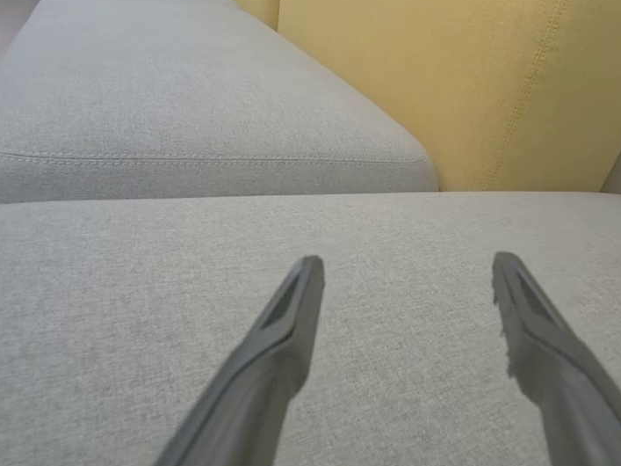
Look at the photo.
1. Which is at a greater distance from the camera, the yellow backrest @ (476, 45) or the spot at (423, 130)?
spot at (423, 130)
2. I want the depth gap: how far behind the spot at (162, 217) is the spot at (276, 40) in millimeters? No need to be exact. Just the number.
756
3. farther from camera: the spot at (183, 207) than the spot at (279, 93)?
no
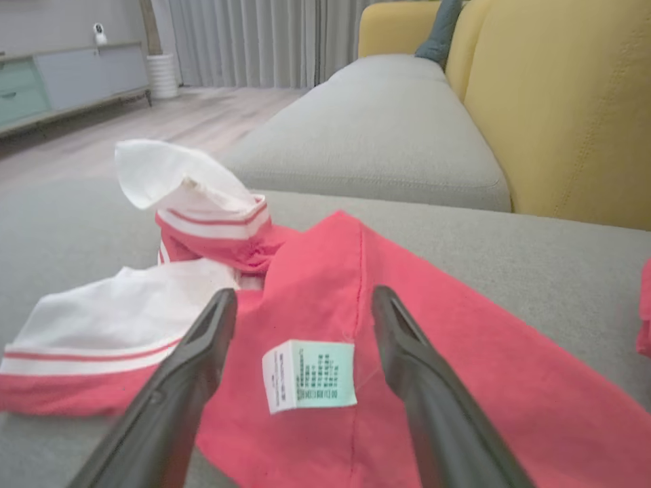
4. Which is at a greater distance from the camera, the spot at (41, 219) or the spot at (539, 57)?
spot at (539, 57)
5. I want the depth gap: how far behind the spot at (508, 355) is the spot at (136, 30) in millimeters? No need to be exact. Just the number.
2914
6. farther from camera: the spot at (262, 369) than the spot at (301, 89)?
no
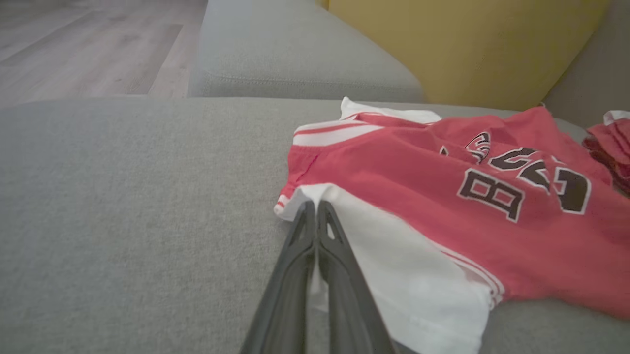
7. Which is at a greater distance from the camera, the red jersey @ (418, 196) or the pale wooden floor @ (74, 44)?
pale wooden floor
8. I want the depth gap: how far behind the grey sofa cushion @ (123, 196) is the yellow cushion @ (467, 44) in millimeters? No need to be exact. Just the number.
361
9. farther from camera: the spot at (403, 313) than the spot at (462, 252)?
no
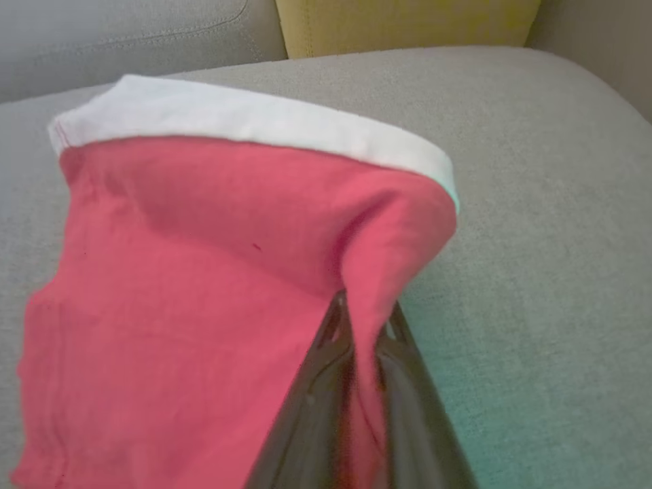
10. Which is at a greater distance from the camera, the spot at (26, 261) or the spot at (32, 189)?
spot at (32, 189)
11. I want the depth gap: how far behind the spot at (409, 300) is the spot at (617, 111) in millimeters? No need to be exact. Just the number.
85
